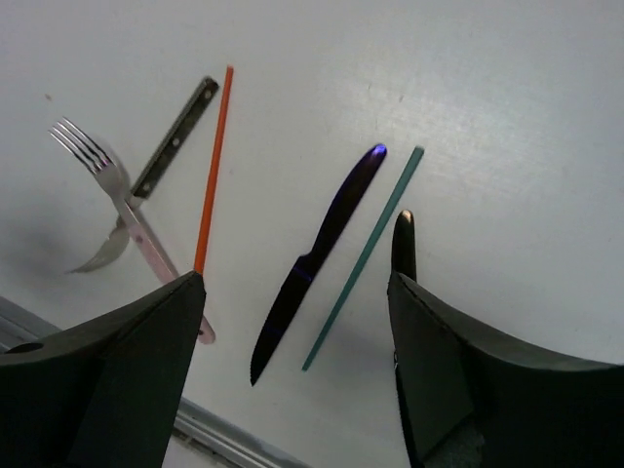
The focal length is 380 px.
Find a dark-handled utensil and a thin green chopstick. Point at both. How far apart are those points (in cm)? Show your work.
Dark-handled utensil: at (308, 263), depth: about 29.1 cm
Thin green chopstick: at (416, 155), depth: about 26.3 cm
Difference across the image: about 10.7 cm
Depth difference = 29.1 - 26.3 = 2.8 cm
Straight-line distance = sqrt(difference across the image^2 + depth difference^2) = sqrt(10.7^2 + 2.8^2) = 11.1 cm
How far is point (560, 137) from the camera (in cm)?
24.1
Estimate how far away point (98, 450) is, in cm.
7.8
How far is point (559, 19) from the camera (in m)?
0.235
